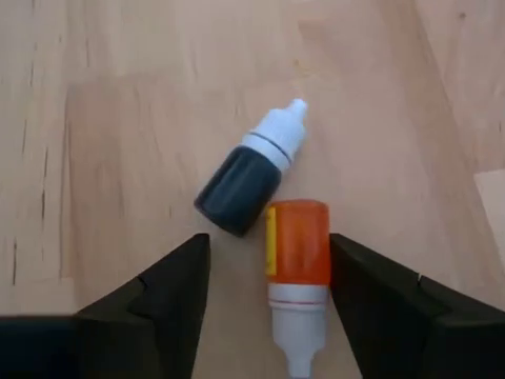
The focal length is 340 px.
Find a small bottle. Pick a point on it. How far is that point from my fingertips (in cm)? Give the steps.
Where the fingertips would meet: at (270, 252), depth ≈ 11.0 cm
Small bottle: at (237, 194), depth ≈ 9.7 cm
Forward = object depth − fingertip depth = 9.7 − 11.0 = -1.3 cm
Right of the fingertips ≈ -1.0 cm
Down from the fingertips ≈ -1.9 cm
Straight-line distance = √(forward² + right² + down²) = √((-1.3)² + (-1.0)² + (-1.9)²) = 2.5 cm
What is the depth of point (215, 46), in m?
0.12
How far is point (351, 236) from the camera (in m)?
0.10
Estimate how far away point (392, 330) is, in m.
0.07
